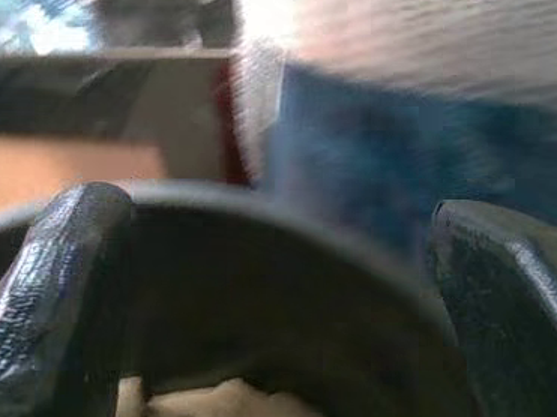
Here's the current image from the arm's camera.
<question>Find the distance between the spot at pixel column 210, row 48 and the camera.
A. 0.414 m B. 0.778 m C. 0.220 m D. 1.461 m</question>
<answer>A. 0.414 m</answer>
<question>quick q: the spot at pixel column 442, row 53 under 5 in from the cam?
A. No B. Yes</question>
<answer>A. No</answer>
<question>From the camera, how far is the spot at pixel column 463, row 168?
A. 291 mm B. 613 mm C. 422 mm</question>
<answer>A. 291 mm</answer>
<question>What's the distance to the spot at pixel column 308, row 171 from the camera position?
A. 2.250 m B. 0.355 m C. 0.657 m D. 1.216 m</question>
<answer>B. 0.355 m</answer>
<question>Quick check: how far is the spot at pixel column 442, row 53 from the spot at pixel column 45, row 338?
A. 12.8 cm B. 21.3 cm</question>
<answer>B. 21.3 cm</answer>
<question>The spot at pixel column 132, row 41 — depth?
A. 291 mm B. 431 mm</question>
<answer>B. 431 mm</answer>
